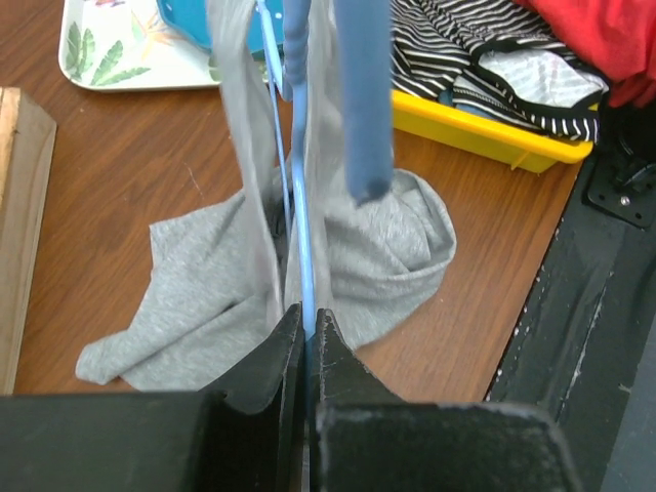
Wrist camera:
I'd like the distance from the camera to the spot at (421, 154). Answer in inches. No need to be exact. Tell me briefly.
The spot at (421, 154) sits 17in from the camera.
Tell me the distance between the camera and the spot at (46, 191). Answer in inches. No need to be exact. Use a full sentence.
Looking through the camera, the spot at (46, 191) is about 15in away.
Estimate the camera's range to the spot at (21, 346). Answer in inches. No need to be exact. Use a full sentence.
The distance between the lens and the spot at (21, 346) is 13in.
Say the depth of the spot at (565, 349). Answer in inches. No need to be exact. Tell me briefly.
The depth of the spot at (565, 349) is 14in.
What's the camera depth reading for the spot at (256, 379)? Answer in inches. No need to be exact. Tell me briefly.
The depth of the spot at (256, 379) is 3in.
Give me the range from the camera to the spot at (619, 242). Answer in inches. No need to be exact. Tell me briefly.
The scene depth at the spot at (619, 242) is 16in.
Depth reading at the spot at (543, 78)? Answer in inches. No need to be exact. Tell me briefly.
The depth of the spot at (543, 78) is 15in.
